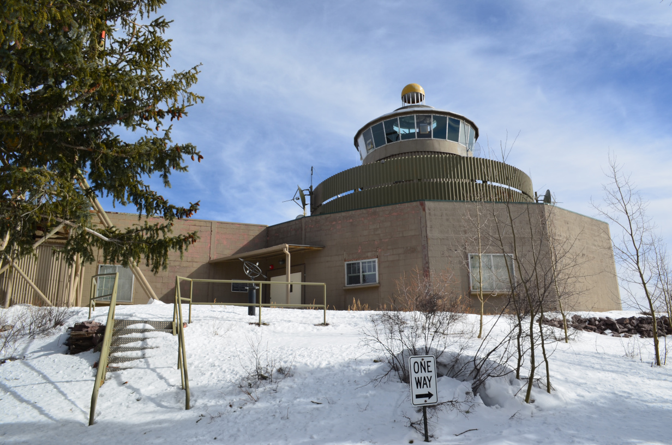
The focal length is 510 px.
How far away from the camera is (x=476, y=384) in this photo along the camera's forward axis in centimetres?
870

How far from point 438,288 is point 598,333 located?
17.1 ft

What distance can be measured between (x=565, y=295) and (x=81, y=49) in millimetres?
15798

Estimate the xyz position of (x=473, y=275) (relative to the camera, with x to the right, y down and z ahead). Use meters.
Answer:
(5.04, 1.93, 18.64)

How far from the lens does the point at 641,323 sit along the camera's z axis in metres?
16.3

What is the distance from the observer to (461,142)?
81.1 feet

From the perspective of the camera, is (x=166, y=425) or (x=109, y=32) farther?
(x=109, y=32)

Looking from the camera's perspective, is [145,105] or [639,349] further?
[639,349]

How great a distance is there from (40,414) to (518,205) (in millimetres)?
16642

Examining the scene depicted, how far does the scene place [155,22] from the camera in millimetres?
10547

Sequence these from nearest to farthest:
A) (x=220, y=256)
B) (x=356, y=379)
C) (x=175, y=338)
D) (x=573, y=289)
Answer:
(x=356, y=379) → (x=175, y=338) → (x=573, y=289) → (x=220, y=256)

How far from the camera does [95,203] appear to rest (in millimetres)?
15422

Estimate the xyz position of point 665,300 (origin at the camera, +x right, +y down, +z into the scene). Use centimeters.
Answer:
(888, 211, 1367)

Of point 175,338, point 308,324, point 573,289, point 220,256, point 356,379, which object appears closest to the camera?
point 356,379

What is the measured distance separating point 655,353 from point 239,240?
53.5ft

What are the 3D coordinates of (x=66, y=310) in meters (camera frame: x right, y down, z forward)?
(-6.93, 2.25, 13.04)

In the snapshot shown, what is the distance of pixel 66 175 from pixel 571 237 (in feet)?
57.7

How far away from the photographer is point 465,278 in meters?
18.7

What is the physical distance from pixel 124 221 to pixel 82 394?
13757 mm

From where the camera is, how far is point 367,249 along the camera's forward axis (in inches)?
787

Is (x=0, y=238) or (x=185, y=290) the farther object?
(x=185, y=290)

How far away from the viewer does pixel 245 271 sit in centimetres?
1784

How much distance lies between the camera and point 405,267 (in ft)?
62.6
